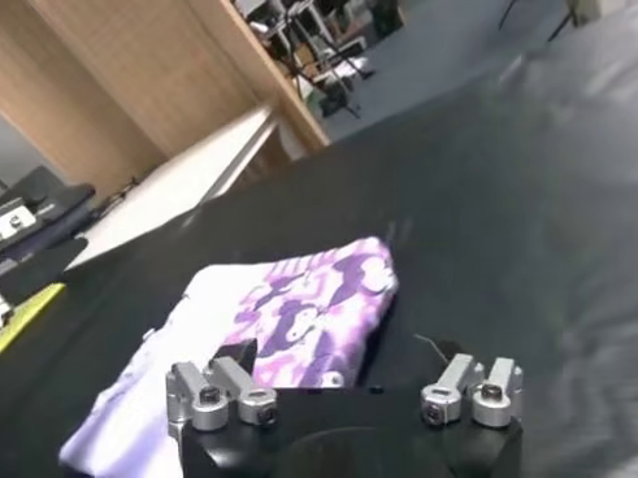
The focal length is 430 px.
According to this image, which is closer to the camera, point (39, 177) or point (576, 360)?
point (576, 360)

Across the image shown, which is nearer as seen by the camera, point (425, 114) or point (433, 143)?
point (433, 143)

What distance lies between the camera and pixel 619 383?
0.18 m

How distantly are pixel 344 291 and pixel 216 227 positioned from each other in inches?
15.67

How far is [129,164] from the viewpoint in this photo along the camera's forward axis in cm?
206.2

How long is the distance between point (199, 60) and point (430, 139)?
1.32 meters

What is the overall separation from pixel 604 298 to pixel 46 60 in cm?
220.7

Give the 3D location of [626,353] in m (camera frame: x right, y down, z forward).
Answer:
(0.134, 0.050, 0.185)

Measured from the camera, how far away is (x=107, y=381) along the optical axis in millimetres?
477

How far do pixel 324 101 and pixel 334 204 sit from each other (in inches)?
149.69

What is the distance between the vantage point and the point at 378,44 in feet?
15.38

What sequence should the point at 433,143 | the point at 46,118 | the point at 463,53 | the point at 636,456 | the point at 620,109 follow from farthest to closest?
the point at 463,53, the point at 46,118, the point at 433,143, the point at 620,109, the point at 636,456

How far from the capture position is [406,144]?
46.6 cm

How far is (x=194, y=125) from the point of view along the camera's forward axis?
5.499 ft

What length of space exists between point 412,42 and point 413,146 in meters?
3.97

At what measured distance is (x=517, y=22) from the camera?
2.77 metres

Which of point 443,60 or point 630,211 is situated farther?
point 443,60

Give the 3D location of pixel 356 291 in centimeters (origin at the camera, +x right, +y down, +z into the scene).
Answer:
(2.5, 3.4, 28.0)

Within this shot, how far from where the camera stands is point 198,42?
147.9 centimetres

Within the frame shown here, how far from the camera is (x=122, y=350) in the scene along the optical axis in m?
0.52

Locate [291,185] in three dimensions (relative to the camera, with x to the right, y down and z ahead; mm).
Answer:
(-37, -73, 580)

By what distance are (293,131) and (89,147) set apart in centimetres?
126.2

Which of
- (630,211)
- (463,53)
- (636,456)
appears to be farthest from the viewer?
(463,53)
